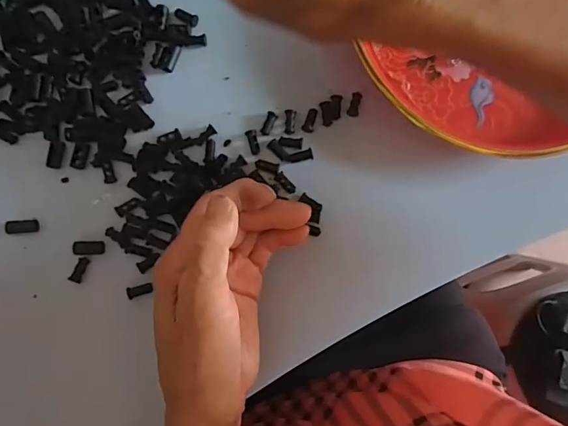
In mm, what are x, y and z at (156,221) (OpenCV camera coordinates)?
(-85, 6, 291)

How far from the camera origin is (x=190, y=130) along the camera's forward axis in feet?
0.984

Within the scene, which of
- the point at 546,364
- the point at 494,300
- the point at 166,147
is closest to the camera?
the point at 166,147

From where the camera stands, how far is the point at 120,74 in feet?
0.989

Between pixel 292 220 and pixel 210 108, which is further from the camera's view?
pixel 210 108

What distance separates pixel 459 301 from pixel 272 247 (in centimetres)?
30.2

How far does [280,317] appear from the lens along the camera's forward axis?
0.971 feet

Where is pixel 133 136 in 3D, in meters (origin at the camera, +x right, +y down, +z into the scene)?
(-0.102, -0.052, 0.297)

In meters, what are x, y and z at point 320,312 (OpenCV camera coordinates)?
(0.025, 0.068, 0.300)

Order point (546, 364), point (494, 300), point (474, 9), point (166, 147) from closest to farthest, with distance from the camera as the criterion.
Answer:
point (474, 9) < point (166, 147) < point (546, 364) < point (494, 300)

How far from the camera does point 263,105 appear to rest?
12.03 inches

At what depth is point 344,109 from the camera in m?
0.307

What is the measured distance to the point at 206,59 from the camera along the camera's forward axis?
1.010ft

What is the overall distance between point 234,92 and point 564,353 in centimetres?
64.3

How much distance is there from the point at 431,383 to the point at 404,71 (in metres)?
0.233

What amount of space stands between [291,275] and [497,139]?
0.169 meters

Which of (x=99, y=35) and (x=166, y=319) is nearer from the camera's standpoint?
(x=166, y=319)

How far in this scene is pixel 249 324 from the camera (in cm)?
25.8

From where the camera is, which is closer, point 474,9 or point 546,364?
point 474,9

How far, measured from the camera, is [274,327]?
0.294 metres

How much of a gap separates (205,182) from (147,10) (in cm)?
12.9

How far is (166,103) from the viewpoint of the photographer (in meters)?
0.302

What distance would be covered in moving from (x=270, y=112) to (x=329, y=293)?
0.434 feet
